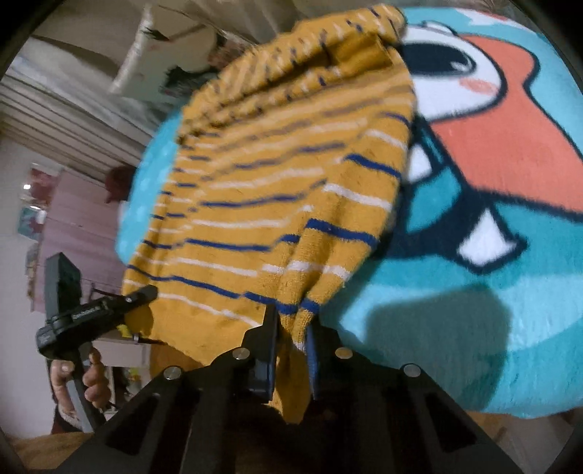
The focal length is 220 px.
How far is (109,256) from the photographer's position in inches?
56.22

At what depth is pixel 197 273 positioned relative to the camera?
0.644 feet

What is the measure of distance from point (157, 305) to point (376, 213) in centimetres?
24.4

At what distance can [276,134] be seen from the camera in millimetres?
197

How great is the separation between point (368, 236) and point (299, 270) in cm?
3.9

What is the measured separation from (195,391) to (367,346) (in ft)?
0.304

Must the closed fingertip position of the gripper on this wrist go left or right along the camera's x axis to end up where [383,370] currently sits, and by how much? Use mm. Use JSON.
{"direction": "right", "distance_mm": 33}

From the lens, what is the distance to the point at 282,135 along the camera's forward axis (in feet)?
0.626

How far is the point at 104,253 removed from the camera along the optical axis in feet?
4.536

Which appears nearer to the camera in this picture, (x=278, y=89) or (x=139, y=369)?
(x=278, y=89)

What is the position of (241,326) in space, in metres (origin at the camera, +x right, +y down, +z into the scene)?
(-0.034, 0.055, 0.154)

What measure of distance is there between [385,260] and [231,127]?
0.244 m

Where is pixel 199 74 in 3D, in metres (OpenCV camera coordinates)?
(-0.212, -0.419, 0.380)

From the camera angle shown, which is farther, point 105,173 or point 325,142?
point 105,173

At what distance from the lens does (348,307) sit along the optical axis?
126mm

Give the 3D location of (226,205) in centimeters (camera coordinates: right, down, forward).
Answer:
(-5.8, -4.2, 20.2)

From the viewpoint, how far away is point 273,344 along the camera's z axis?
3.36 inches

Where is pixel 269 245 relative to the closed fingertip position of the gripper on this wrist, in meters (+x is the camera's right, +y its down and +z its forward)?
(-0.014, -0.041, 0.034)

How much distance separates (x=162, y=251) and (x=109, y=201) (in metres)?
1.408

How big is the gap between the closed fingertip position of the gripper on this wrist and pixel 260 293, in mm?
24

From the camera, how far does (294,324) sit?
0.351 feet

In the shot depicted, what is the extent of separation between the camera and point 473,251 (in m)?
0.091

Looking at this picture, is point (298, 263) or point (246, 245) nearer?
point (298, 263)

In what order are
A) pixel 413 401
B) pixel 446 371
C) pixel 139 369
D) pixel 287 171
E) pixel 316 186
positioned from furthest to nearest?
1. pixel 139 369
2. pixel 287 171
3. pixel 316 186
4. pixel 446 371
5. pixel 413 401

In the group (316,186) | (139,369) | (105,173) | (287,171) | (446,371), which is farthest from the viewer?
(139,369)

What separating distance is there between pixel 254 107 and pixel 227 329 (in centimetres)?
24.1

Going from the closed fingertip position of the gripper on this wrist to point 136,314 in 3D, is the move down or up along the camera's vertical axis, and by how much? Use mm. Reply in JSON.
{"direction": "down", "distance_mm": 41}
